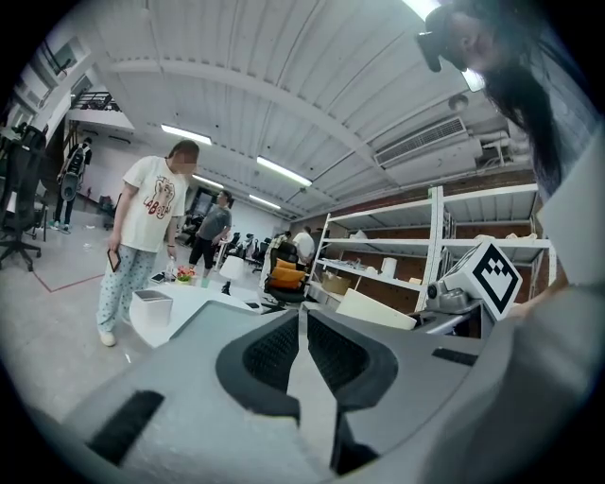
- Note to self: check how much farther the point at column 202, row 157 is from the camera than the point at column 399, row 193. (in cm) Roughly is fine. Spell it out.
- One hundred twenty-four centimetres.
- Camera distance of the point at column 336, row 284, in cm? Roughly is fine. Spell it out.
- Two hundred nine centimetres.
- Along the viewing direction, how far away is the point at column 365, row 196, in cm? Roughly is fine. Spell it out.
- Three hundred six centimetres.
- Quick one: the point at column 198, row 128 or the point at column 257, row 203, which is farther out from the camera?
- The point at column 257, row 203.
